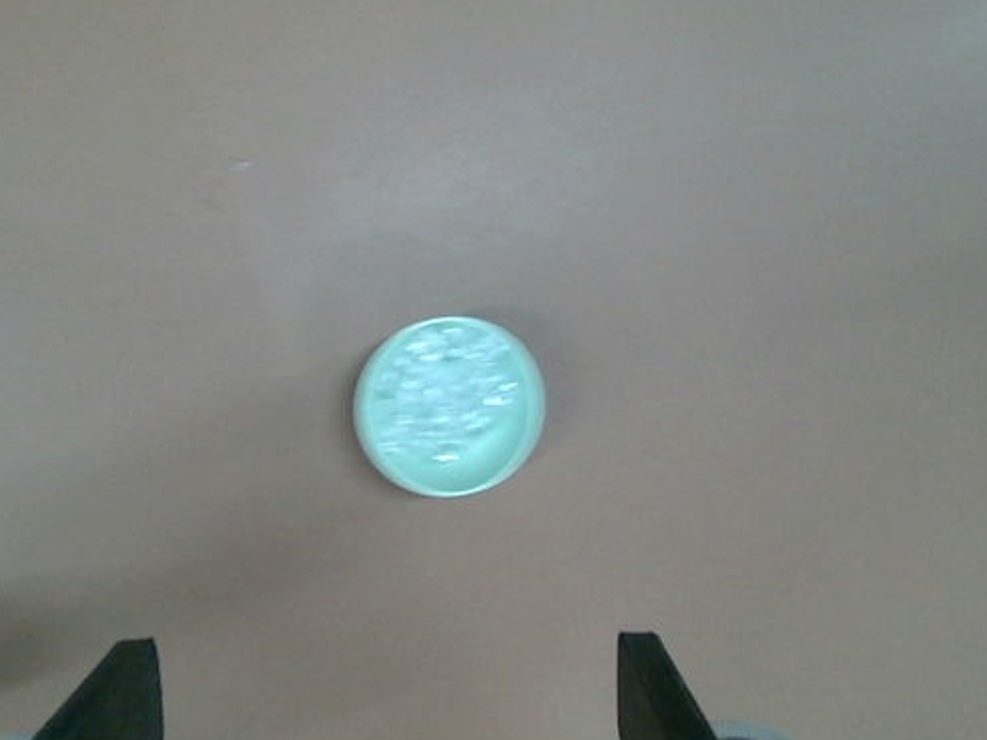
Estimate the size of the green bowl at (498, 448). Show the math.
True size ≈ 14.3 cm
Edge pixels: (354, 407), (544, 407)
Size in the image = 544 - 354 = 190 px
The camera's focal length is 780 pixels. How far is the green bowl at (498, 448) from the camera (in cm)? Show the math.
Distance = focal length · true size / size in the image = 780 · 14.3 / 190 = 58.7 cm
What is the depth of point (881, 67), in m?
0.647
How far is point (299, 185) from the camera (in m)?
0.600
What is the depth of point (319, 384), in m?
0.616
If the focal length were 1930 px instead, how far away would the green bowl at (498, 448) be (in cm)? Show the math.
Distance = focal length · true size / size in the image = 1930 · 14.3 / 190 = 145.3 cm
